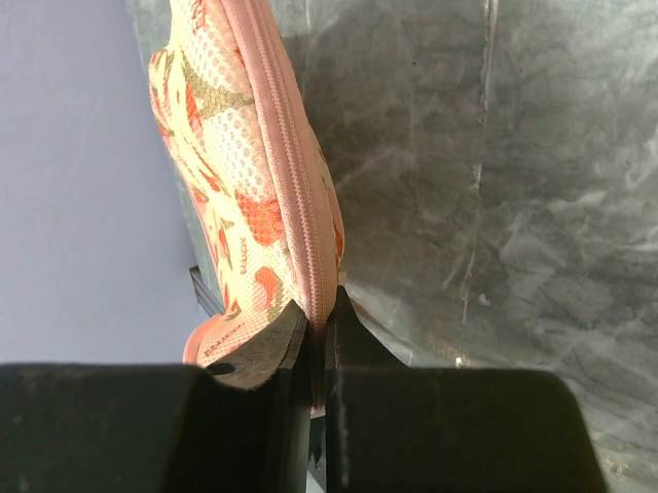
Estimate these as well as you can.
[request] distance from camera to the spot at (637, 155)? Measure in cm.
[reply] about 11.1 cm
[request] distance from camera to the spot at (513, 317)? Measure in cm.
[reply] about 16.6 cm
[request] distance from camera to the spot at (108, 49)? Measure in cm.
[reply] about 51.8 cm
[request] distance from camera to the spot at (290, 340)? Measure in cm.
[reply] about 9.3 cm
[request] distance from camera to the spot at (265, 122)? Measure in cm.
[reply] about 9.9 cm
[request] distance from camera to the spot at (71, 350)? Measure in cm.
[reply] about 62.7 cm
